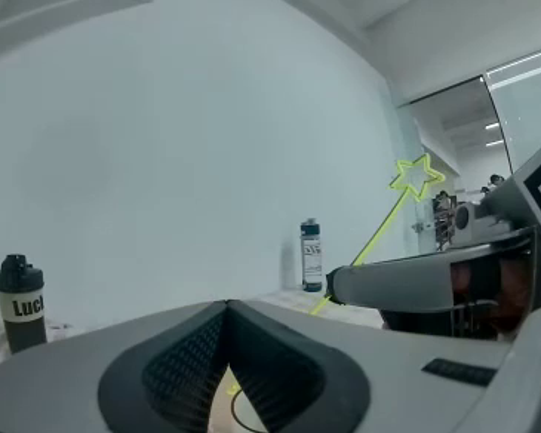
<question>Which is further into the scene, the surface at <331, 346> or the surface at <317, 104>?</question>
<answer>the surface at <317, 104></answer>
<question>From the camera, how far is the surface at <314, 168>?</question>
<answer>1037 mm</answer>
<question>depth from camera for the surface at <233, 100></question>
<answer>764 mm</answer>
<question>What is the distance between the camera and the surface at <381, 292>?</question>
<answer>136 mm</answer>
<question>how far between the surface at <331, 346> and the surface at <381, 292></question>
<answer>85 mm</answer>
<question>Which one is more distant from the lens: the surface at <221, 3> or the surface at <414, 45>?</question>
<answer>the surface at <414, 45></answer>
<question>Measure the surface at <317, 104> to the surface at <414, 45>, straight line.</question>
<answer>2309 mm</answer>
<question>Judging from the image, how far is the surface at <221, 3> from the surface at <314, 168>?</question>
<answer>912 mm</answer>
